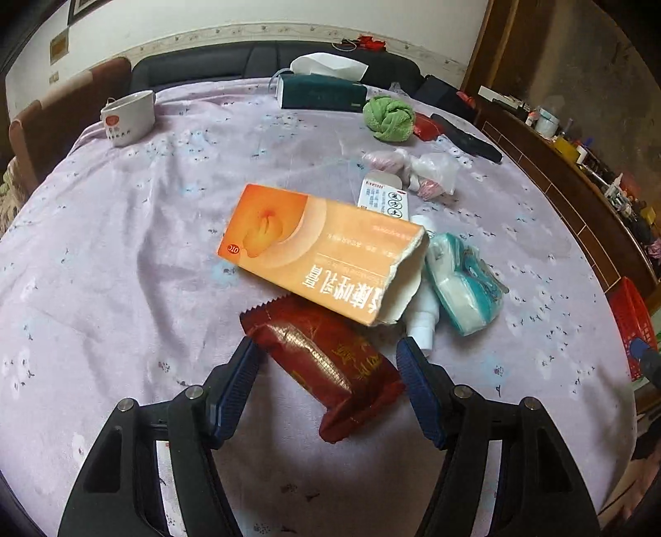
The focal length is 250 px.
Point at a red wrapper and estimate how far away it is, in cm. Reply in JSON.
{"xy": [313, 343], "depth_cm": 10.0}
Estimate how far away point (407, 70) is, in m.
1.063
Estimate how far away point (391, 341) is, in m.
0.138
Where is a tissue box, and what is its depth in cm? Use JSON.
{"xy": [308, 92], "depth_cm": 33.1}
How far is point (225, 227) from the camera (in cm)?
17.0
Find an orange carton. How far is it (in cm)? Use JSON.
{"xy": [356, 262], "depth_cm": 10.0}
